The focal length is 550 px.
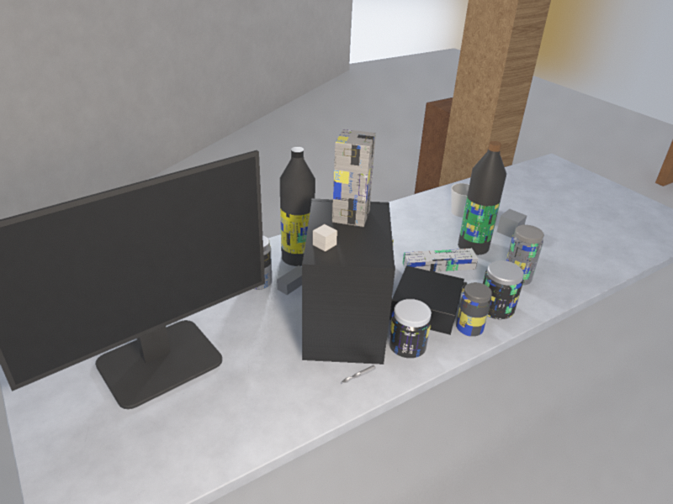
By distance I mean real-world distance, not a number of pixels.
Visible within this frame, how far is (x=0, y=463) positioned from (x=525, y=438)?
1.954 metres

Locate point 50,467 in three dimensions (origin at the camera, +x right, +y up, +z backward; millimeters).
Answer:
(-489, -368, -946)

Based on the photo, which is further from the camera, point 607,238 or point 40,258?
point 607,238

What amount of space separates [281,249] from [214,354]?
0.388 m

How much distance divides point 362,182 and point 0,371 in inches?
32.35

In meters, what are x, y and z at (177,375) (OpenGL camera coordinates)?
(-0.319, -0.249, -1.114)

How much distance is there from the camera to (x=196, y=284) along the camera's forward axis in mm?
1113

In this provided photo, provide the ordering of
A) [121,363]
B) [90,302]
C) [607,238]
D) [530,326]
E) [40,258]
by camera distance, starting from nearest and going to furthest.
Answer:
[40,258] < [90,302] < [121,363] < [530,326] < [607,238]

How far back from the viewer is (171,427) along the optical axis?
1022 millimetres

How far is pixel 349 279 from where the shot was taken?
41.31 inches

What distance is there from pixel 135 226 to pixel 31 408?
417 millimetres

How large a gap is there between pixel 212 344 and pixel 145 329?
0.157 metres

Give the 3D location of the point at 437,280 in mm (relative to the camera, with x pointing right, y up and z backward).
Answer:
(241, -67, -1327)

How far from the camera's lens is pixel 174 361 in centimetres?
114.5

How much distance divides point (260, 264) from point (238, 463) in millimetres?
415

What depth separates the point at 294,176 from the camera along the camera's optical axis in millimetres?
1320

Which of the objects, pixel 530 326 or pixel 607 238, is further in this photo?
pixel 607 238

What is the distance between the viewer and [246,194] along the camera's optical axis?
1.086 metres

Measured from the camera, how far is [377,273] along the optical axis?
1039mm

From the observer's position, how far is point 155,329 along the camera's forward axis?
3.611 feet

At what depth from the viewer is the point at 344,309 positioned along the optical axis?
109.2 centimetres

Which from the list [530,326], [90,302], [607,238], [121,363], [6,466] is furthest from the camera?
[6,466]
